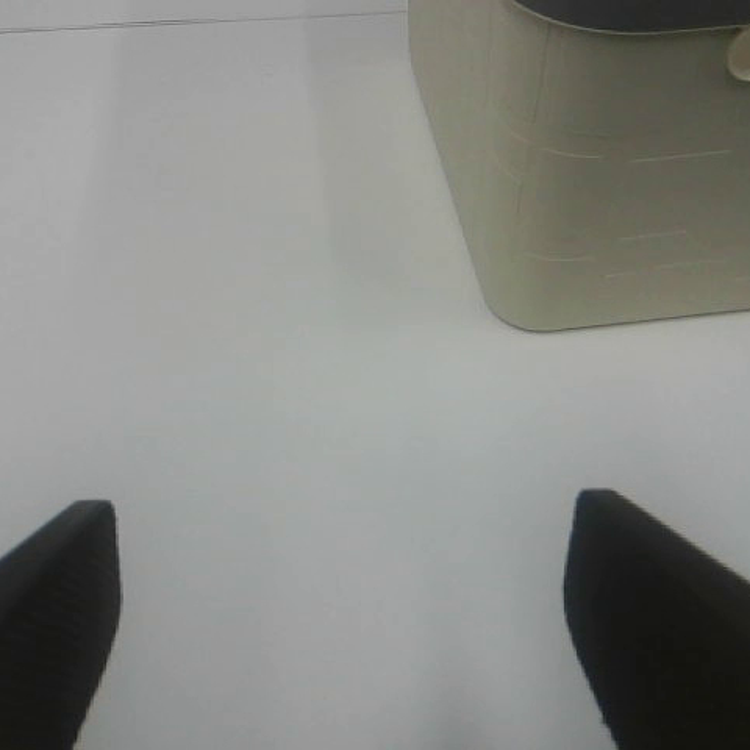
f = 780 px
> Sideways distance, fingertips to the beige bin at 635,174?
Right: 13.6cm
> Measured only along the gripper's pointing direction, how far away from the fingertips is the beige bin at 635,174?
Around 24.4cm
